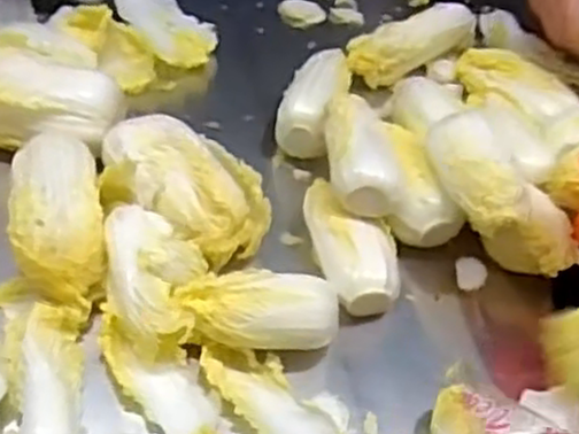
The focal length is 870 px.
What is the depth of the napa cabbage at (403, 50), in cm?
80.8
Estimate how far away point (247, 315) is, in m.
0.567
